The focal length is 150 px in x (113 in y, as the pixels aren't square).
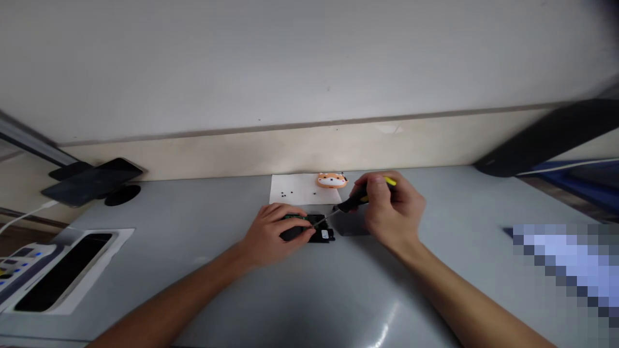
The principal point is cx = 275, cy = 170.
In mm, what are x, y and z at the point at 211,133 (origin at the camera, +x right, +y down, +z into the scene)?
(-141, -109, 335)

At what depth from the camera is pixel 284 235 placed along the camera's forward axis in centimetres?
24.5

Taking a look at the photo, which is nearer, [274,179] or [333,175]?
[333,175]

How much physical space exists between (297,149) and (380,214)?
0.793ft

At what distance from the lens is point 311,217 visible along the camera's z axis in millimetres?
315

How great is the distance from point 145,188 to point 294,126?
0.503 m

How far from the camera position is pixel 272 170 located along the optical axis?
16.69 inches

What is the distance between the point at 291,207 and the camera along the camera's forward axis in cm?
27.0

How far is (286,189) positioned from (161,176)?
0.386 m

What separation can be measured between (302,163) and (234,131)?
7.81 inches

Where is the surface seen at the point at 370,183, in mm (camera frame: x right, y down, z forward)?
(109, 19, 172)

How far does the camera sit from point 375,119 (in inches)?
12.22

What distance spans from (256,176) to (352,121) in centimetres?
30.2

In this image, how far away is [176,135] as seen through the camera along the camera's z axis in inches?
13.60

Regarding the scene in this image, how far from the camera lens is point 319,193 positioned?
371mm

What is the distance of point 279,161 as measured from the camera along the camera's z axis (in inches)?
15.54

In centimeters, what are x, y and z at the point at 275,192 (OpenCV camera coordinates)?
(0.2, 7.4, 38.4)

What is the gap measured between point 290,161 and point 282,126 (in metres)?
0.122

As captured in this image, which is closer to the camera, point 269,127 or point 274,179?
point 269,127

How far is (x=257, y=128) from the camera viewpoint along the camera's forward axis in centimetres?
32.0
